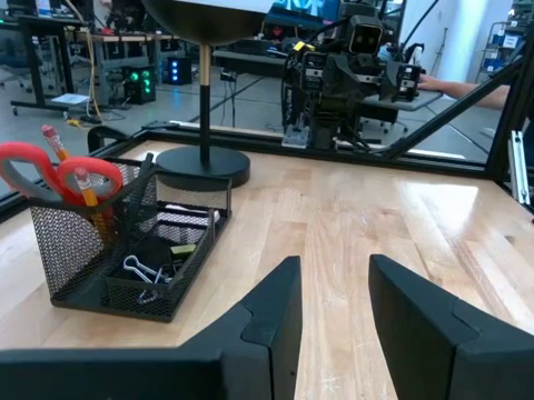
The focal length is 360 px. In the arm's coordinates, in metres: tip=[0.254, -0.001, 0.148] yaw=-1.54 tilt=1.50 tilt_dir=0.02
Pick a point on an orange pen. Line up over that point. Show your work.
Orange pen: at (50, 133)
Spot straight below the gripper: below the image
Offset right in the image ≈ -0.174 m
Offset up in the image ≈ 0.139 m
Image right, in the arm's axes = (cos(yaw), sin(yaw)) = (cos(-1.54), sin(-1.54)) = (0.031, -1.000)
Image up, in the arm's axes = (-sin(yaw), cos(yaw)) = (1.000, 0.031)
Move = offset right × image right + offset up × image up = -0.174 × (0.031, -1.000) + 0.139 × (1.000, 0.031) = (0.134, 0.178) m
New position = tip + move = (0.254, -0.001) + (0.134, 0.178) = (0.388, 0.177) m
Distance to move = √(0.134² + 0.178²) = 0.223 m
Already lined up (within 0.02 m)? 0.223 ≥ 0.02, so no
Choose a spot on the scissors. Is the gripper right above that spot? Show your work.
Scissors: at (11, 151)
Spot straight below the gripper: below the image
Offset right in the image ≈ -0.183 m
Offset up in the image ≈ 0.115 m
Image right, in the arm's axes = (cos(yaw), sin(yaw)) = (cos(-1.54), sin(-1.54)) = (0.031, -1.000)
Image up, in the arm's axes = (-sin(yaw), cos(yaw)) = (1.000, 0.031)
Move = offset right × image right + offset up × image up = -0.183 × (0.031, -1.000) + 0.115 × (1.000, 0.031) = (0.109, 0.187) m
New position = tip + move = (0.254, -0.001) + (0.109, 0.187) = (0.363, 0.186) m
Distance to move = √(0.109² + 0.187²) = 0.216 m
Lined up (within 0.02 m)? 0.216 ≥ 0.02, so no
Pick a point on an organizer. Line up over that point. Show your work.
Organizer: at (159, 217)
Spot straight below the gripper: below the image
Offset right in the image ≈ -0.144 m
Offset up in the image ≈ 0.243 m
Image right, in the arm's axes = (cos(yaw), sin(yaw)) = (cos(-1.54), sin(-1.54)) = (0.031, -1.000)
Image up, in the arm's axes = (-sin(yaw), cos(yaw)) = (1.000, 0.031)
Move = offset right × image right + offset up × image up = -0.144 × (0.031, -1.000) + 0.243 × (1.000, 0.031) = (0.239, 0.152) m
New position = tip + move = (0.254, -0.001) + (0.239, 0.152) = (0.493, 0.151) m
Distance to move = √(0.239² + 0.152²) = 0.283 m
Already lined up (within 0.02 m)? 0.283 ≥ 0.02, so no
